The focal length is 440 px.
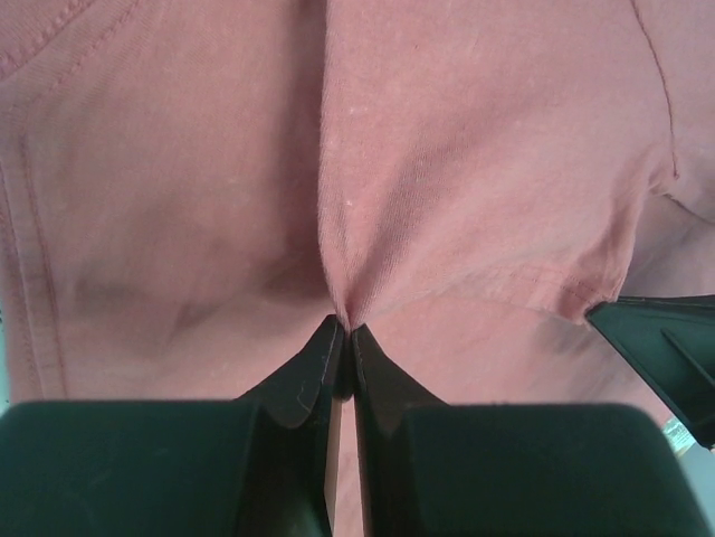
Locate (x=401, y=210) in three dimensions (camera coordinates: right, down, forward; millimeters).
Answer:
(19, -22, 158)

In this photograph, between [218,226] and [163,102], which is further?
[218,226]

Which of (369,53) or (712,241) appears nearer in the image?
(369,53)

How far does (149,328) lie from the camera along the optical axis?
152mm

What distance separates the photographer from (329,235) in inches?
5.80

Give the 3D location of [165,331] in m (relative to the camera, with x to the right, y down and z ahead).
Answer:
(-0.065, 0.021, 0.156)

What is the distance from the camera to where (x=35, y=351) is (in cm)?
13.9

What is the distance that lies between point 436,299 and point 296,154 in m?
0.101

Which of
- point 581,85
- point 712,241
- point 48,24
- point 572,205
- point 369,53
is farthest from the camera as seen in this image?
point 712,241

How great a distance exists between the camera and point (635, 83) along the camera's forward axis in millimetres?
190

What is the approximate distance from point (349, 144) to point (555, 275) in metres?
0.145

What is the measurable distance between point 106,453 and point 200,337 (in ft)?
0.455

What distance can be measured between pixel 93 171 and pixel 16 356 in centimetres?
6.7

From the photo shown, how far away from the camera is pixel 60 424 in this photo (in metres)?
0.032

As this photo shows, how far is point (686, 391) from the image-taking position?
22.8 cm

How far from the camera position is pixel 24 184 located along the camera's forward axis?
11.3cm

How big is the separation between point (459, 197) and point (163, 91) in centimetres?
10.8

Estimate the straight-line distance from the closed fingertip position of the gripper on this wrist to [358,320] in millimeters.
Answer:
6

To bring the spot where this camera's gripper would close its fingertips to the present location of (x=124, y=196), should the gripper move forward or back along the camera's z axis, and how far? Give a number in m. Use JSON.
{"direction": "back", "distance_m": 0.024}

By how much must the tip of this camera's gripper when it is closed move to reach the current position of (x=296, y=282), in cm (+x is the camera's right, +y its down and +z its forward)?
(-1.9, -1.4, 1.9)

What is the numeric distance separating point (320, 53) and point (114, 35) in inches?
2.11

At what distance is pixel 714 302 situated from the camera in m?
0.230

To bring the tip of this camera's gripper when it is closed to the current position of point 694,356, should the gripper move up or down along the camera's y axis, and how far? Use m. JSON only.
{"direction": "down", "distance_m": 0.025}

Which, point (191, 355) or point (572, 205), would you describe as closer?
point (191, 355)

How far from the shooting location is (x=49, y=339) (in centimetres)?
13.9

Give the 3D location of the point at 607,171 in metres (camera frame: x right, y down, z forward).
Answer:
(0.122, -0.048, 0.206)

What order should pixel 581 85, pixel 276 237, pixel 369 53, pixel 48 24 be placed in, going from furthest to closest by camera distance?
pixel 581 85 → pixel 276 237 → pixel 369 53 → pixel 48 24
